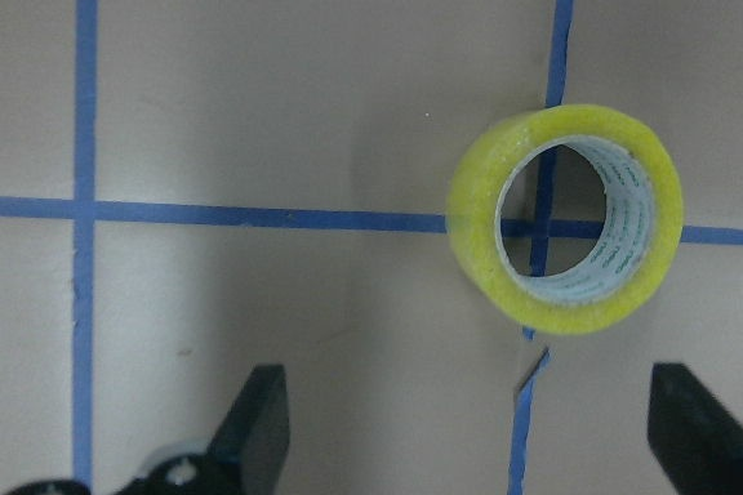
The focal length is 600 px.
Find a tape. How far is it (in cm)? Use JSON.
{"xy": [586, 298], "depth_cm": 30.3}
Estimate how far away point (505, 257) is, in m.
0.29
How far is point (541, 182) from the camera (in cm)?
33.8
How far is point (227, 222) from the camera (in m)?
0.32
